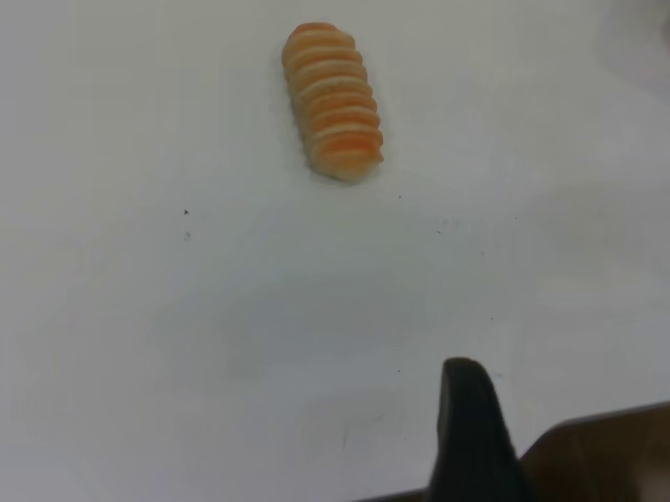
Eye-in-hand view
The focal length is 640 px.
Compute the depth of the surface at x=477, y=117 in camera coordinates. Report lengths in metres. Around 0.518 m.
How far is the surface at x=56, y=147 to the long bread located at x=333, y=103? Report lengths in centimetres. Just about 22.6 cm.
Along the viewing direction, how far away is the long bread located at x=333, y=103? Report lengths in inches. 18.0 in from the camera.
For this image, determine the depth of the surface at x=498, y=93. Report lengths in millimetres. Maybe 531 mm.
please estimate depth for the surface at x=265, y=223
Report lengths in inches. I'd say 18.5 in.
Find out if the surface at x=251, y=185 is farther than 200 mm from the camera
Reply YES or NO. YES.
